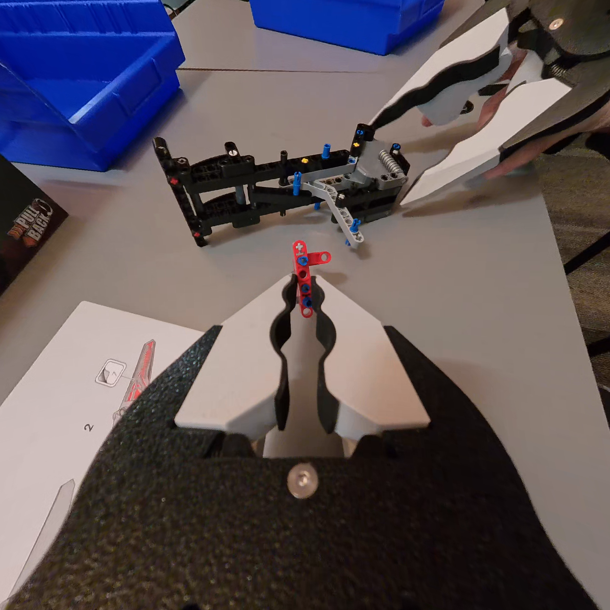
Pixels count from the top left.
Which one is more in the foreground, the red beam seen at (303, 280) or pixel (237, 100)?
Going with the red beam seen at (303, 280).

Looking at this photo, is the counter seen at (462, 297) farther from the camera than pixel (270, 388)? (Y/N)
Y

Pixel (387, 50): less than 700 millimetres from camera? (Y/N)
Y

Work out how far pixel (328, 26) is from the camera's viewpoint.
About 38.8 centimetres from the camera.

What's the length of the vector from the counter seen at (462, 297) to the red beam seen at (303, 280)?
Around 11.7 centimetres.

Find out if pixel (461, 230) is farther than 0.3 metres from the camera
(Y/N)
N

